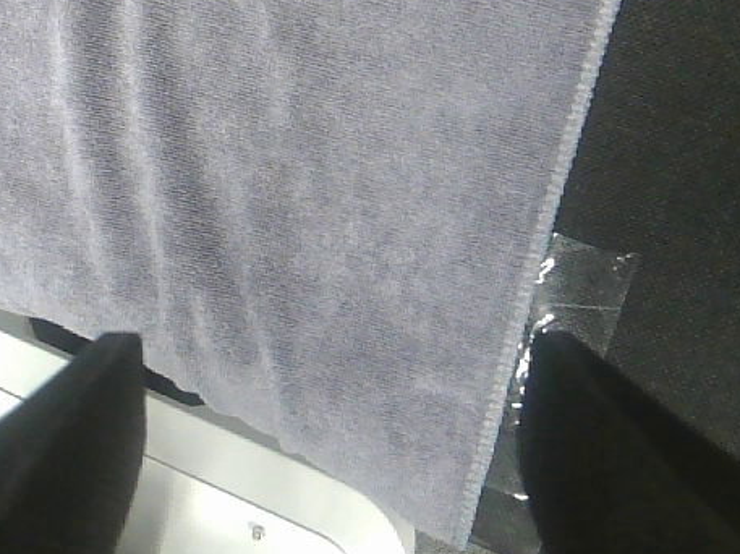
### Is the towel seen at (x=219, y=65) on the gripper's right or left side?
left

### what's the forward distance to the towel seen at (x=219, y=65) from the fingertips along the approach axis
18 cm

